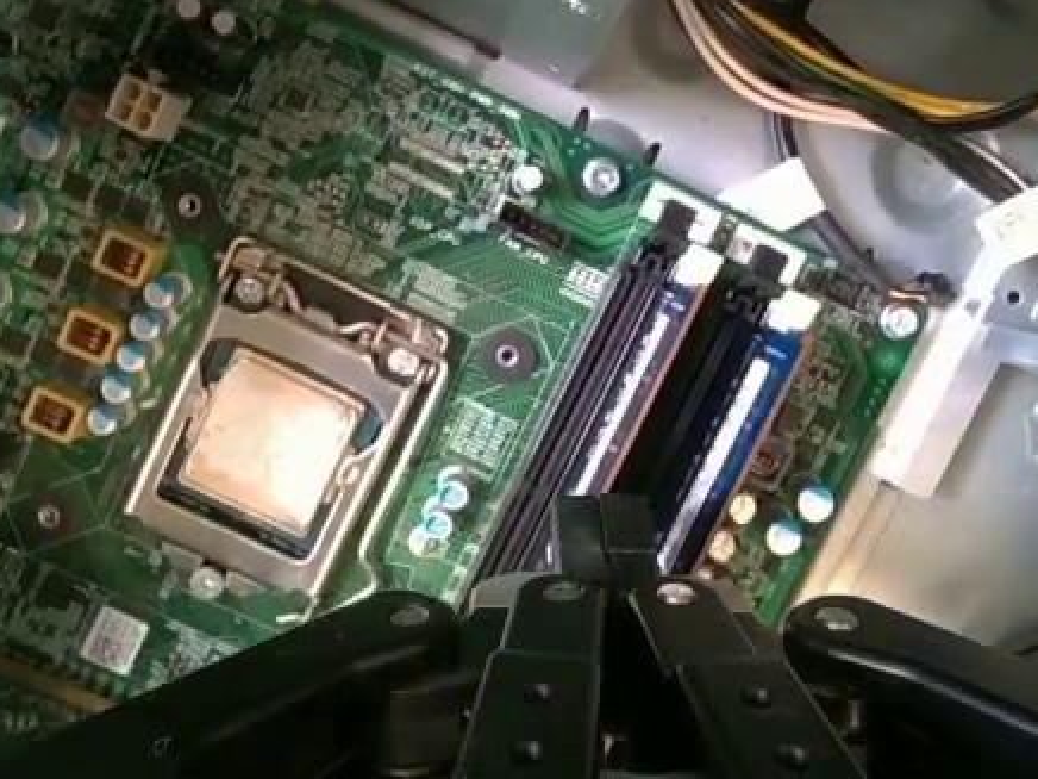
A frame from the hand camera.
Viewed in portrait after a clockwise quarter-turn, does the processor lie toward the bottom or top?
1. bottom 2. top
2.
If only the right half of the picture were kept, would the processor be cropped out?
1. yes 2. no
1.
